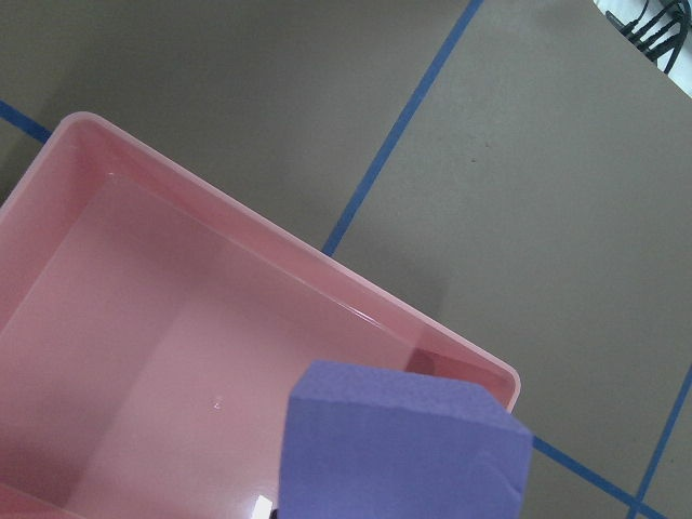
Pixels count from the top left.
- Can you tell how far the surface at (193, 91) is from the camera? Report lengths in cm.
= 38.5
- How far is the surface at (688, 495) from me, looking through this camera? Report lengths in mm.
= 494
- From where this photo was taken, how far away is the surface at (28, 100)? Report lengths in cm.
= 35.3
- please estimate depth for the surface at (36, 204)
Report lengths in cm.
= 28.4
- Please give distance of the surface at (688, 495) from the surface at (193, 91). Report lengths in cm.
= 59.4
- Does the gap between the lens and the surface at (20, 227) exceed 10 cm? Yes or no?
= yes
